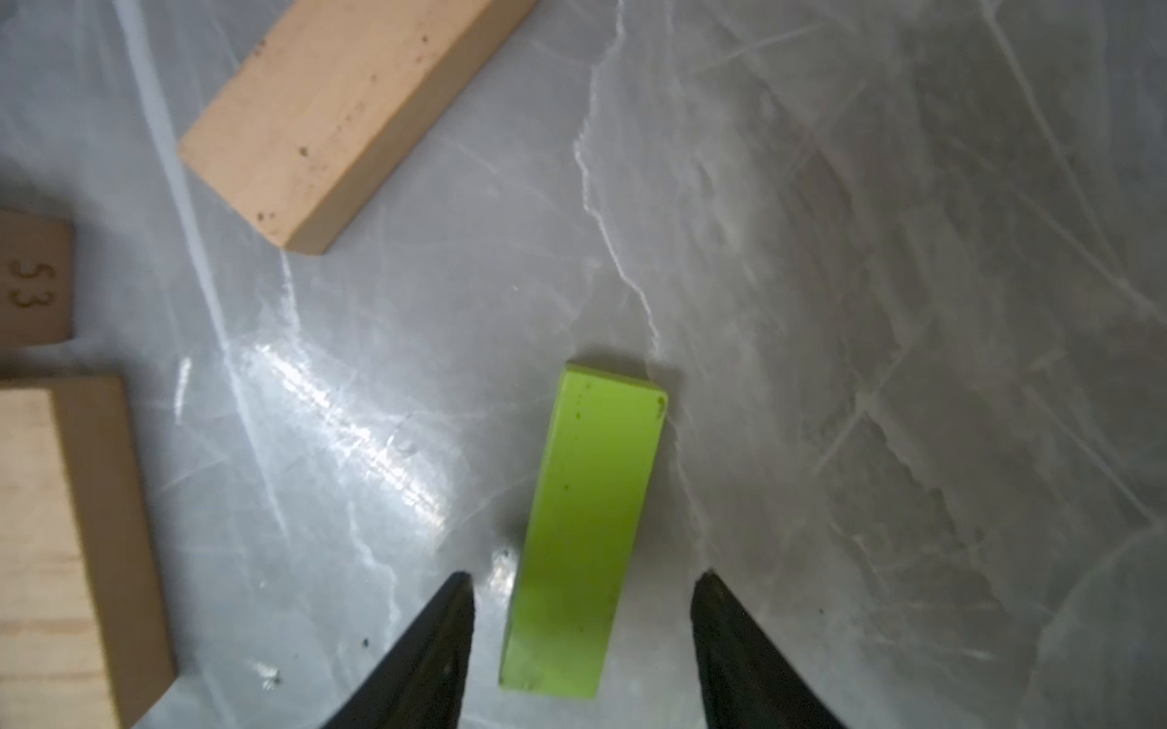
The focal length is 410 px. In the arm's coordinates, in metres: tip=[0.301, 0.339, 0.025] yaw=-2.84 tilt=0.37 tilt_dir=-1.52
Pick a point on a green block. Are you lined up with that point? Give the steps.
Green block: at (594, 523)
Where the gripper would land: (582, 589)
Error right in the image ≈ 0.003 m
Error up in the image ≈ 0.016 m
Image right, in the arm's axes = (cos(yaw), sin(yaw)) = (cos(-2.84), sin(-2.84)) = (-0.955, -0.297)
Image up, in the arm's axes = (-sin(yaw), cos(yaw)) = (0.297, -0.955)
Move = error right × image right + error up × image up = 0.003 × (-0.955, -0.297) + 0.016 × (0.297, -0.955) = (0.002, -0.016) m
Goal = tip + move = (0.301, 0.339) + (0.002, -0.016) = (0.303, 0.323) m
Distance to move = √(0.002² + (-0.016)²) = 0.016 m
Lined up (within 0.02 m)? 0.016 < 0.02, so yes
